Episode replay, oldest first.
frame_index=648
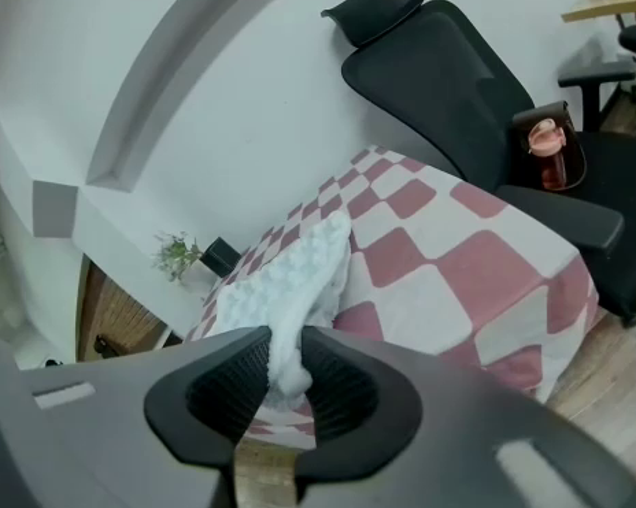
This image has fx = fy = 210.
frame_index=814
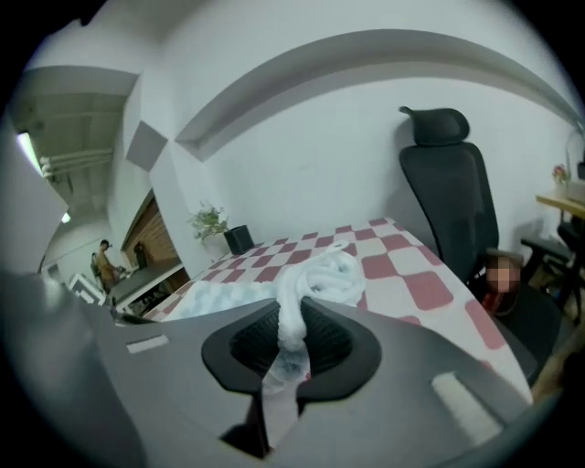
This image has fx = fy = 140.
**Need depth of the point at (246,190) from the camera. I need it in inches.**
About 27.4 inches.

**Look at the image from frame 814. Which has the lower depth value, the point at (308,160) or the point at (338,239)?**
The point at (338,239).

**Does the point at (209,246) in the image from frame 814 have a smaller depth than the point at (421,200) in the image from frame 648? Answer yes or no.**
No.

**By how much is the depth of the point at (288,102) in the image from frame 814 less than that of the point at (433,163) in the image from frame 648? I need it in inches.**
7.4 inches.

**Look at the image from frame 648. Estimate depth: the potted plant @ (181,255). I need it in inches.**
About 24.7 inches.

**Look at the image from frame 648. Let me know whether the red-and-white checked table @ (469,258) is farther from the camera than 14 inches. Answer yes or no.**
No.

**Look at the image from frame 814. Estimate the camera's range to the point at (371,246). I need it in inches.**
About 13.4 inches.

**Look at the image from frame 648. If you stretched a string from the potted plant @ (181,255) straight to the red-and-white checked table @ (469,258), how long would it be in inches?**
About 30.0 inches.

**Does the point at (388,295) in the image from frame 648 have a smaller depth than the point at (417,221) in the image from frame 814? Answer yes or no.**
Yes.

